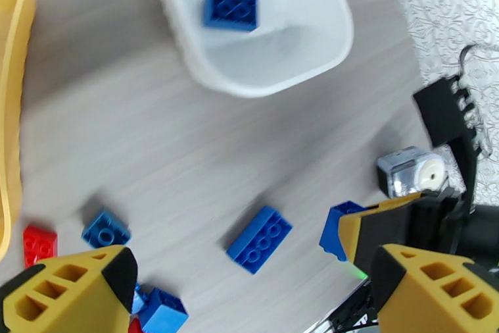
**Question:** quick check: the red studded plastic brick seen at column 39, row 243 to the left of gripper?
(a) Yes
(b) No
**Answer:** a

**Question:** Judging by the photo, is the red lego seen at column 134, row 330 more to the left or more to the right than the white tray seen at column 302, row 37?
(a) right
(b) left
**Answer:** b

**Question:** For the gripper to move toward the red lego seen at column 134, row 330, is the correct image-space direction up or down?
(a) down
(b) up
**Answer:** a

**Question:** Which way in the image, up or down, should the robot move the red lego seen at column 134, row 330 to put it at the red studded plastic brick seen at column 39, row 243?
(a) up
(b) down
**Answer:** a

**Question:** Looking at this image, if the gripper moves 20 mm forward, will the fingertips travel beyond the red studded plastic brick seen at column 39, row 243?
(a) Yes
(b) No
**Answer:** b

